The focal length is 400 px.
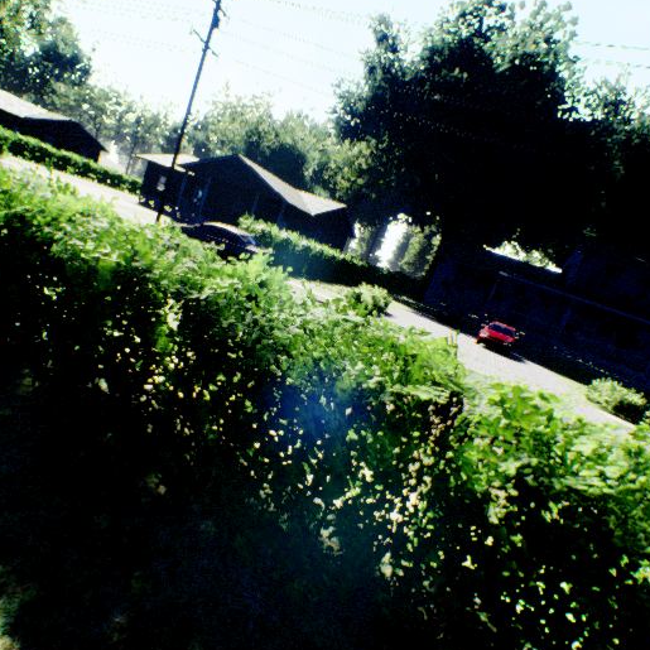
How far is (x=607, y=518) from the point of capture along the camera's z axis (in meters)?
1.94

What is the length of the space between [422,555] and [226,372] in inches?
60.9

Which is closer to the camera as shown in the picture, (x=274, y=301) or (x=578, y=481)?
(x=578, y=481)

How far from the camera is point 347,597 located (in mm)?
2587

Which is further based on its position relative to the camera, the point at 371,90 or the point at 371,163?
the point at 371,163

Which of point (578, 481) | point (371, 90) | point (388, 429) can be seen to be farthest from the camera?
point (371, 90)

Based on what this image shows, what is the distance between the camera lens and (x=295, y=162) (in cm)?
6517

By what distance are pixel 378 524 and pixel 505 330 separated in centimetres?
2538

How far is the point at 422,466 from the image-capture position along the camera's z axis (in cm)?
261

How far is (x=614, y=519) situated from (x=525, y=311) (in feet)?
119

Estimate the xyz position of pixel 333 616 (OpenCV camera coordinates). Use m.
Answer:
(0.05, 1.89, 2.63)

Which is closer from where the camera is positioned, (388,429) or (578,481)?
(578,481)

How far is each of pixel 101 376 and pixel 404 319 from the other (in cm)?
2146

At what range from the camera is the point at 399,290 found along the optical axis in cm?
6522

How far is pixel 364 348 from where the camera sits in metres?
2.32

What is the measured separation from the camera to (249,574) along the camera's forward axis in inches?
105

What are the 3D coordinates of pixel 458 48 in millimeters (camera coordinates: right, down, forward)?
(14394, -30074, 44843)

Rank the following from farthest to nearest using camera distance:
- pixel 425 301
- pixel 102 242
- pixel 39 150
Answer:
pixel 39 150
pixel 425 301
pixel 102 242

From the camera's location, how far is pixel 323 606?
2674 millimetres

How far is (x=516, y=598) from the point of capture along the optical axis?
2.18 metres

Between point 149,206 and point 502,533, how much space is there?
152 feet

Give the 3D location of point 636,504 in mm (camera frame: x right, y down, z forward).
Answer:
(1412, 818, 1927)

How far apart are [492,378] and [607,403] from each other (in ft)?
58.3
